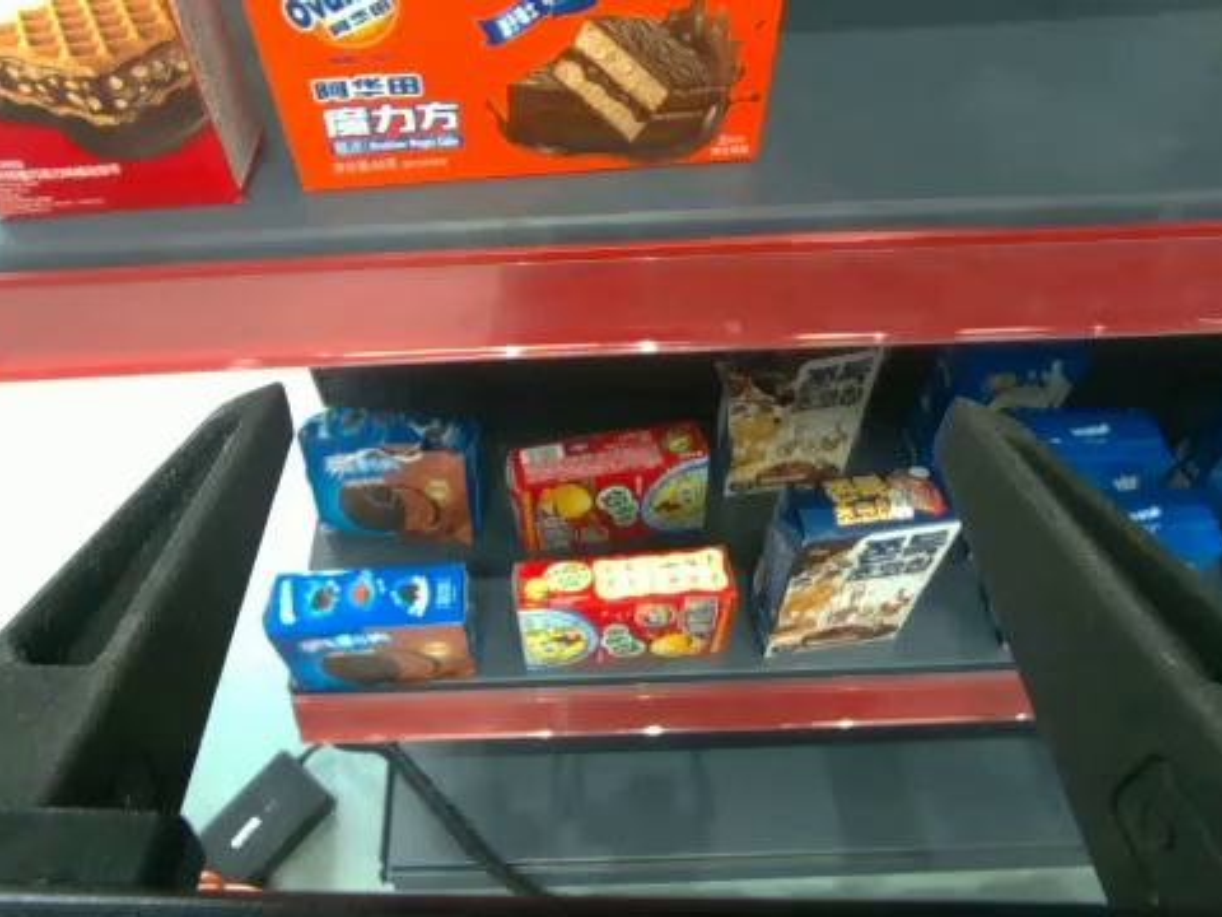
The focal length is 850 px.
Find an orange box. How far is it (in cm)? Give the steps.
Position in the image: (436, 90)
Edges: (276, 95), (767, 95)
Apparent size = 767 - 276 = 491 px
Actual size ≈ 16.4 cm
Distance = focal length · actual size / apparent size = 850 · 16.4 / 491 = 28.4 cm
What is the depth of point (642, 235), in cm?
29.0
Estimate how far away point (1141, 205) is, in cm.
29.7
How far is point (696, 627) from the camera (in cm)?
58.4
